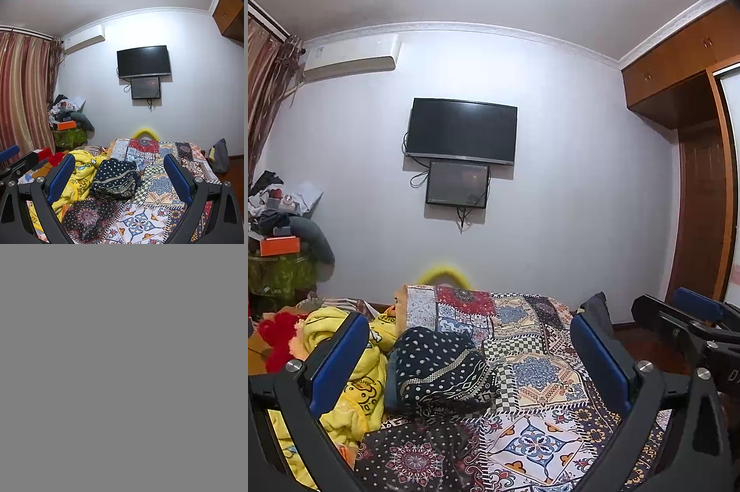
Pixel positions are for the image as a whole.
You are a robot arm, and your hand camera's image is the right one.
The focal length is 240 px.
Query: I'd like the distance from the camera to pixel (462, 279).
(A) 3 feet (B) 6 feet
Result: (B)
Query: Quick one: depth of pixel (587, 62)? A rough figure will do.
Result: 5 feet
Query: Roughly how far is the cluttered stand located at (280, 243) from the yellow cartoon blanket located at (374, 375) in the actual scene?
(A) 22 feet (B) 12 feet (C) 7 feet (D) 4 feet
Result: (D)
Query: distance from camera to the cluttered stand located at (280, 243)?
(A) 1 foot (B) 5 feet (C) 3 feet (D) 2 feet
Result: (C)
